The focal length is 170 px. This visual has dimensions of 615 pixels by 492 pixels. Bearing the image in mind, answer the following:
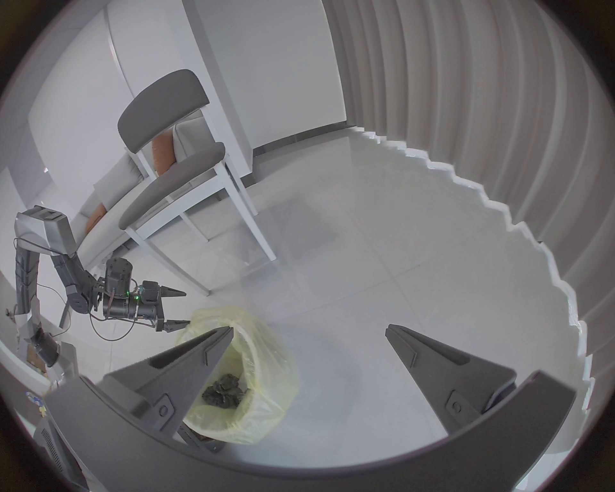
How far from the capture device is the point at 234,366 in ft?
1.15

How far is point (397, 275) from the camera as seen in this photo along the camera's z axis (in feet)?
1.65

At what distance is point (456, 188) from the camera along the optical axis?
2.253 feet

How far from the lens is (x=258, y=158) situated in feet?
5.32

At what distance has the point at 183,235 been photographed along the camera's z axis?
1.02m

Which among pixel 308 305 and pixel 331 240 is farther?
pixel 331 240

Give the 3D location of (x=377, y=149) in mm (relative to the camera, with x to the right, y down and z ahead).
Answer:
(564, -770, 1151)

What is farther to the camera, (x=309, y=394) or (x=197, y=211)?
(x=197, y=211)

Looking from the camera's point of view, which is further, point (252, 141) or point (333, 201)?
point (252, 141)

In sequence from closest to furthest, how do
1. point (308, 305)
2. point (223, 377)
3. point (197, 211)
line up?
point (223, 377) → point (308, 305) → point (197, 211)

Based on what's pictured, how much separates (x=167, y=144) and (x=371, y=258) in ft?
4.35

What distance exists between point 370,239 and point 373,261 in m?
0.11

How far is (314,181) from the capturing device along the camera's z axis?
100.7 centimetres

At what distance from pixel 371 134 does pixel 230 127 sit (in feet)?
4.24

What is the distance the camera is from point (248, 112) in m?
1.35

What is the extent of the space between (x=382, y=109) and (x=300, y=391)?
1768 mm

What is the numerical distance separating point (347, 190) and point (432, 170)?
589mm

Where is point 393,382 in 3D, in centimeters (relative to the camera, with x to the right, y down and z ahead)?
(22.2, 35.1, 32.0)

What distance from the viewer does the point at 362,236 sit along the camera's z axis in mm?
643

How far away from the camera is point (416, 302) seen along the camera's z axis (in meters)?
0.43

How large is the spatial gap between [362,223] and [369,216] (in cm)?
5.6

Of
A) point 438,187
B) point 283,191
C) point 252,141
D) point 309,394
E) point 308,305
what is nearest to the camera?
point 309,394

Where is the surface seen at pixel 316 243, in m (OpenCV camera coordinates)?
(0.039, -0.011, 0.678)
